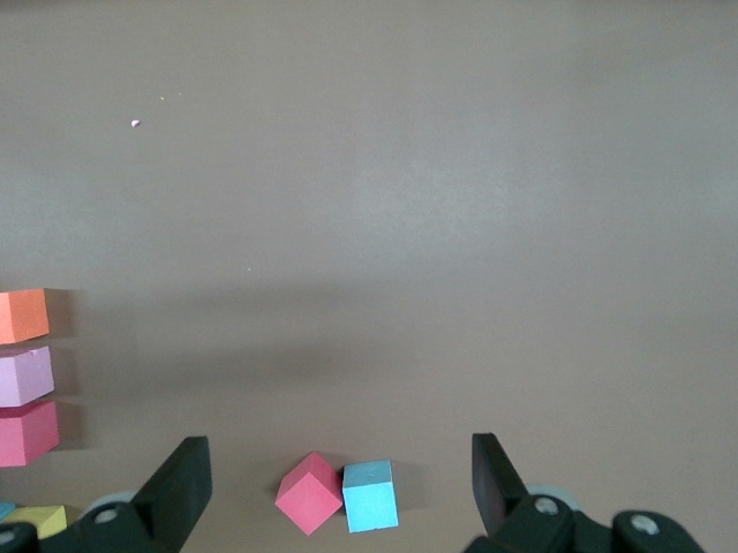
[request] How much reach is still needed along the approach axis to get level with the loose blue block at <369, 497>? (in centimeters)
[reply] 35.5 centimeters
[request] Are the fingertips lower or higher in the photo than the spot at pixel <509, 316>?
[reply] lower
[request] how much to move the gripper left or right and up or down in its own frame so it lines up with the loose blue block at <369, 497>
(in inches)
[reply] 0.5 inches to the right, 9.9 inches down
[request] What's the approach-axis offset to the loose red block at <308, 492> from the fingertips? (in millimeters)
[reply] 352 millimeters
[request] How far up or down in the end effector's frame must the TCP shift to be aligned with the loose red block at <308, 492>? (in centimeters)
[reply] 24.4 centimeters down
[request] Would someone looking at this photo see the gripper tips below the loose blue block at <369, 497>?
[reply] no
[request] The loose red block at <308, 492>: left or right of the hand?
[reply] left
